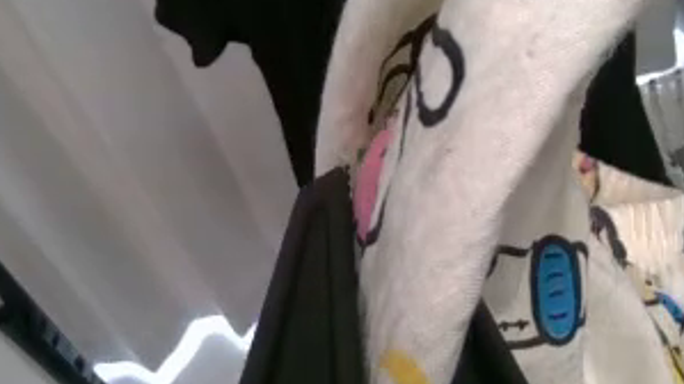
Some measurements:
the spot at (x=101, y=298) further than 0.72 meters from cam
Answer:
Yep.
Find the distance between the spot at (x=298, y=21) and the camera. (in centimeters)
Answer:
70.7
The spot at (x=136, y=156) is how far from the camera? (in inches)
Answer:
47.0
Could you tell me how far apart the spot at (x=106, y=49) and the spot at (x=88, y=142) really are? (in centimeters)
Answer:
16.0
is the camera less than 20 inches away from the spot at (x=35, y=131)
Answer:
Nope.
